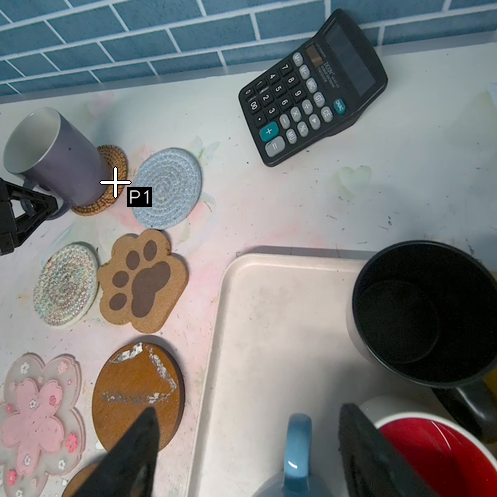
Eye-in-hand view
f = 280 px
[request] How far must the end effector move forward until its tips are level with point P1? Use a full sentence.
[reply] Measured along the approach axis, the fingertips are short of point P1 by 34.8 centimetres.
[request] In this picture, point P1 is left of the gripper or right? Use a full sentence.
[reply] With respect to the fingers, point P1 is located on the left.
